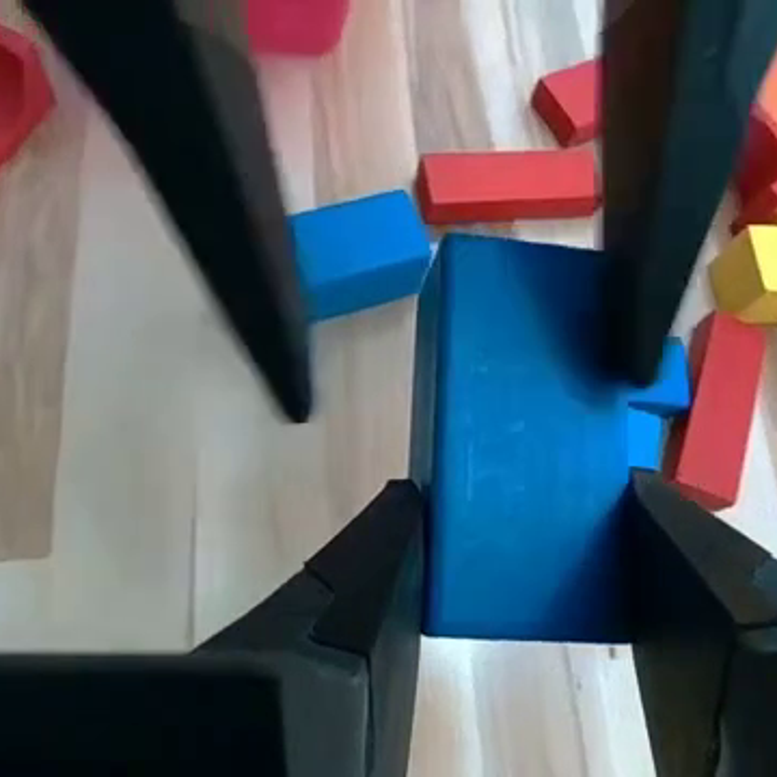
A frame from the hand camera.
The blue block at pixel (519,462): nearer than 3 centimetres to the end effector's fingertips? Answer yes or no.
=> yes
